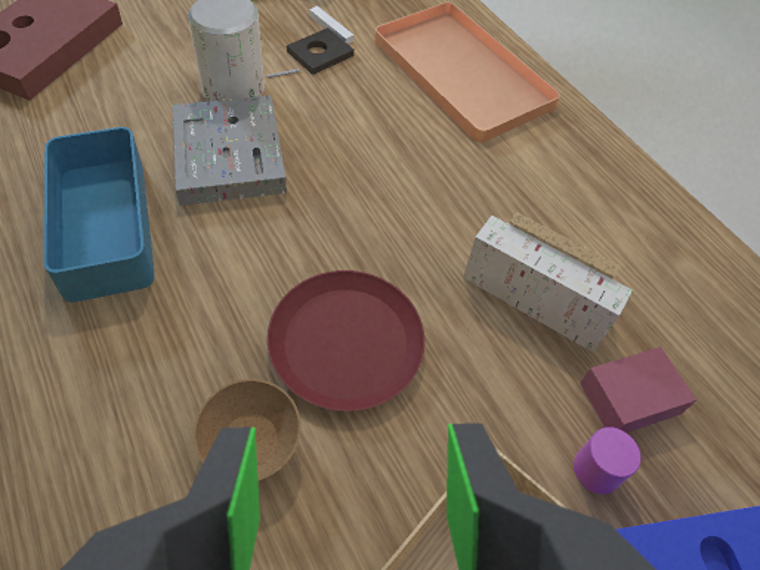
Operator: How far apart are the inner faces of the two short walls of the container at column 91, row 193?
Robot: 16 cm
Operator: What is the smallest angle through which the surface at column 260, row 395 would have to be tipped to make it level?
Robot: 56 degrees
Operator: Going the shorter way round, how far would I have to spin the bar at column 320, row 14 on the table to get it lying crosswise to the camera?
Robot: 50 degrees
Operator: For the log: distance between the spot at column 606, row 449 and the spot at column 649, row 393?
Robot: 7 cm
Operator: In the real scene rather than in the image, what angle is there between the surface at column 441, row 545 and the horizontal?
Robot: 0 degrees
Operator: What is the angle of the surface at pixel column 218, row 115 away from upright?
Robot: 90 degrees
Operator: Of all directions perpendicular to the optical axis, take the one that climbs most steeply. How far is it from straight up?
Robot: 57 degrees
